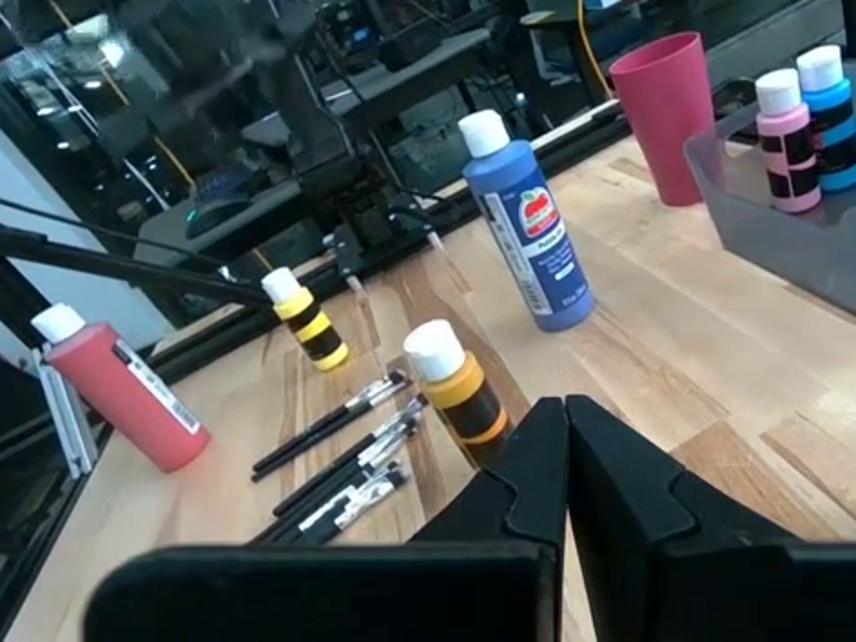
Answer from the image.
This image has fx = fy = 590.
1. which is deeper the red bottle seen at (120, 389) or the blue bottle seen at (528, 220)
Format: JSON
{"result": "red bottle"}
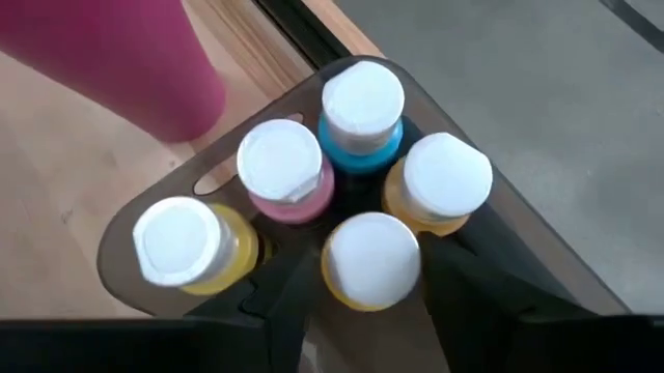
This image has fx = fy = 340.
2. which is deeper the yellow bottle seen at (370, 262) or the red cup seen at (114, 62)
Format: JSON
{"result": "red cup"}
